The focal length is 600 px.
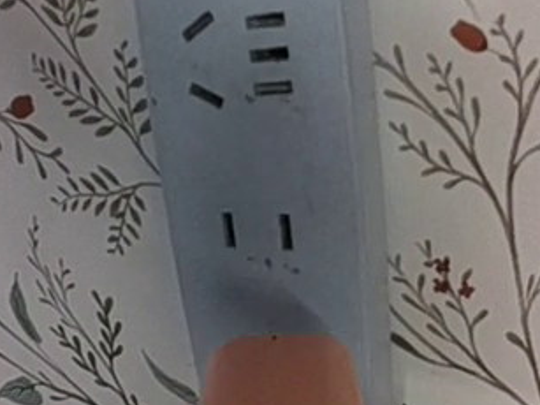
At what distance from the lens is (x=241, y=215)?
12.2 cm

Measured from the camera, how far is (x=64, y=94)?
0.165 meters

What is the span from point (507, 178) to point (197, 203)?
68mm

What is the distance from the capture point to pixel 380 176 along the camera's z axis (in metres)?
0.130

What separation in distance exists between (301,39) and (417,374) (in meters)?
0.093

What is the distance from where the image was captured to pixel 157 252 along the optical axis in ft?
0.559

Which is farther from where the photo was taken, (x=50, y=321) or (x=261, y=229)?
(x=50, y=321)

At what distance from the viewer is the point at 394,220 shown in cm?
13.9

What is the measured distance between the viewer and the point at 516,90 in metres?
0.118

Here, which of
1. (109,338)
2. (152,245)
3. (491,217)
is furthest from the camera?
(109,338)

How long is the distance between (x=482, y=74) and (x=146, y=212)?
97 mm

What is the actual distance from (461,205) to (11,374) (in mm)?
189

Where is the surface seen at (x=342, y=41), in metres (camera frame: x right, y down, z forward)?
(0.013, -0.028, 0.103)

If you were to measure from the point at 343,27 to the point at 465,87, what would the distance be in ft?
0.117

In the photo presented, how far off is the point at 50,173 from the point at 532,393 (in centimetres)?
15.2

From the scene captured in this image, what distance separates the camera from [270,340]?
0.103 meters

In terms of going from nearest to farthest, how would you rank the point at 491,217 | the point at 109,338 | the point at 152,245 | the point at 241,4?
the point at 241,4 < the point at 491,217 < the point at 152,245 < the point at 109,338

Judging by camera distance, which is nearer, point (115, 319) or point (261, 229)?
point (261, 229)

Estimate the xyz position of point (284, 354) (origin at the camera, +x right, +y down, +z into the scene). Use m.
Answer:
(0.002, 0.025, 0.098)

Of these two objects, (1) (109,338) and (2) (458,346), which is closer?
(2) (458,346)

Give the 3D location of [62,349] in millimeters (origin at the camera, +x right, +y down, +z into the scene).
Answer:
(-75, 53, 204)

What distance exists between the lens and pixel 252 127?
0.115 metres

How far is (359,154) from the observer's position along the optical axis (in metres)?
0.112
